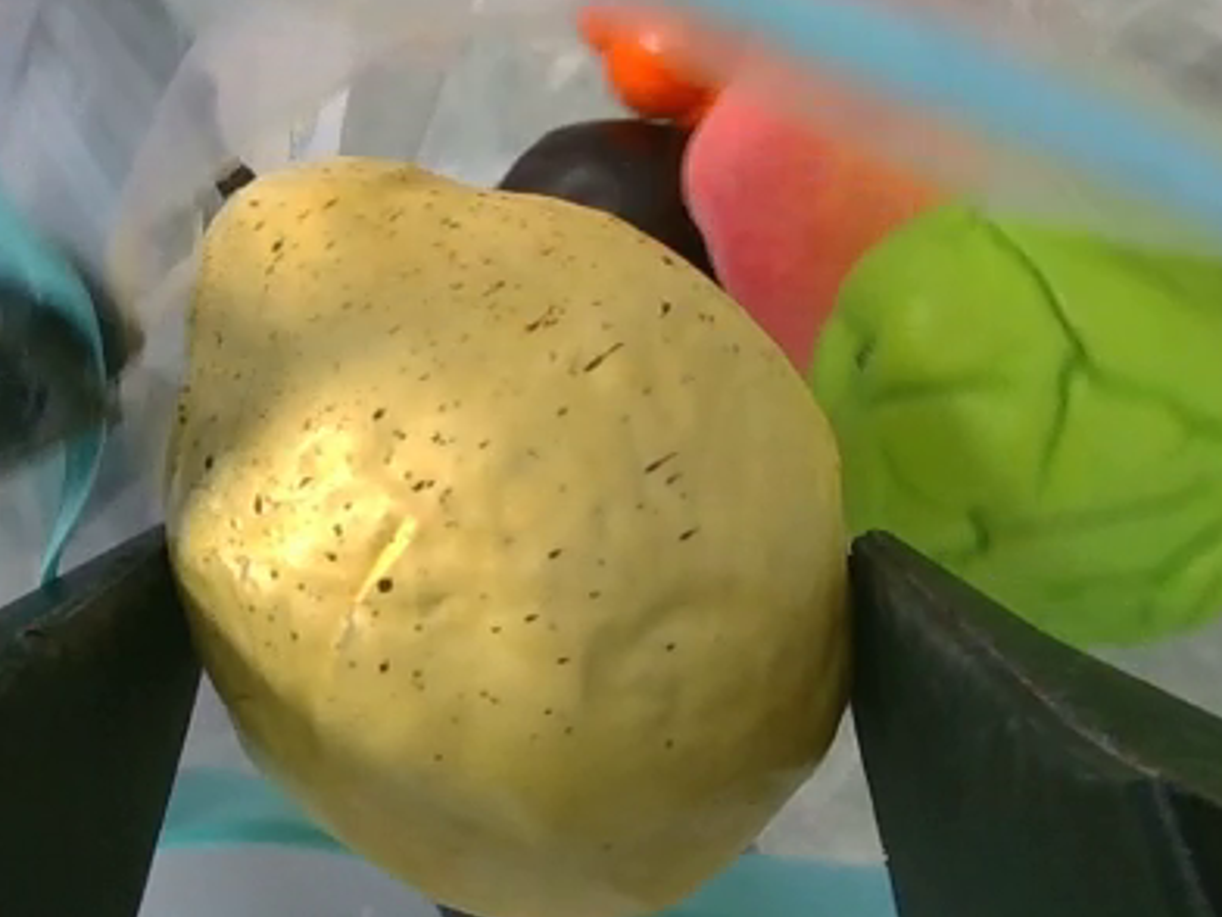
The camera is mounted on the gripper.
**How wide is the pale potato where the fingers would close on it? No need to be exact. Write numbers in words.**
seven centimetres

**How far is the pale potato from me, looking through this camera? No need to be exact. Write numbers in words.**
eleven centimetres

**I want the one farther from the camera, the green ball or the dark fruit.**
the dark fruit

